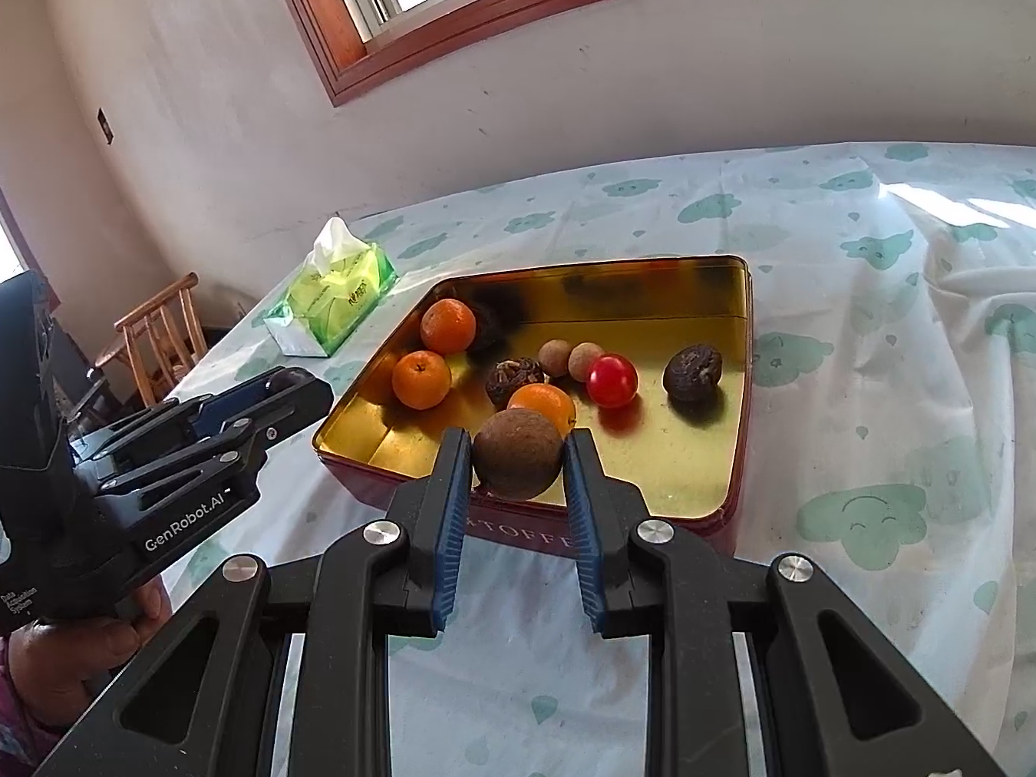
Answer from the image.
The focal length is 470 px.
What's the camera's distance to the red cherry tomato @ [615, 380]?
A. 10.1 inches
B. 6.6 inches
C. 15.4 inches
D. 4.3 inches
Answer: A
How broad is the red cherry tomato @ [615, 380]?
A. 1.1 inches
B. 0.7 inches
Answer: A
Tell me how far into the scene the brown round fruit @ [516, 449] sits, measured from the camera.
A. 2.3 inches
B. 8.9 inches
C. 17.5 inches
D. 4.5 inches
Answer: D
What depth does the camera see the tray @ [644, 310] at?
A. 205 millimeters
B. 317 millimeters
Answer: B
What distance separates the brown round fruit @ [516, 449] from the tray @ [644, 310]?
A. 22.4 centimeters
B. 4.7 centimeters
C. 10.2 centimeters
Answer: A
